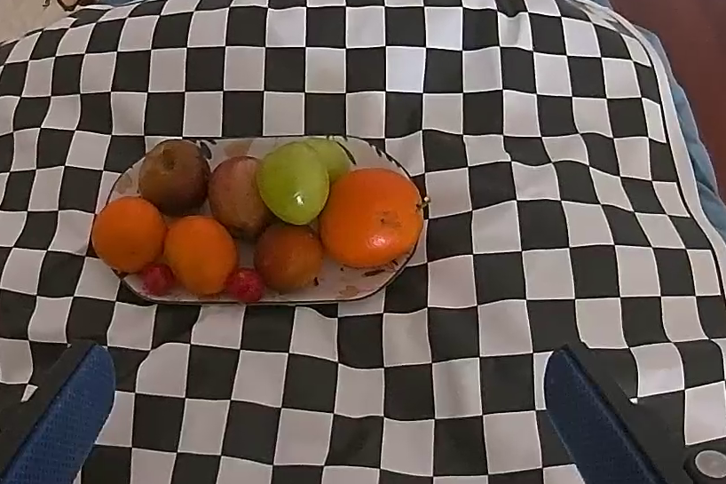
The answer for where the black-and-white checkered cloth @ column 332, row 479 is vertically in the image relative to the white patterned plate @ column 359, row 289 is down.
Vertical direction of the white patterned plate @ column 359, row 289 from the green fruit @ column 294, row 183 in the frame: down
